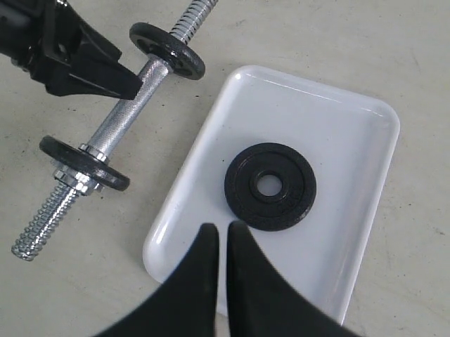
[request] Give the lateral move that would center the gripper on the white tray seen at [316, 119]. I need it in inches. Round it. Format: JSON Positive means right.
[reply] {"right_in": 4}
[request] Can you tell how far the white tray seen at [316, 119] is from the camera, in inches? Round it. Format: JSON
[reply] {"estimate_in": 15}
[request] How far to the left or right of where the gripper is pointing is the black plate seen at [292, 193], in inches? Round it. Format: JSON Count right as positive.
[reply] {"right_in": 3}
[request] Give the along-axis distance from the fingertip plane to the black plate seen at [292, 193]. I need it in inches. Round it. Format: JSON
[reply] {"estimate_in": 8}
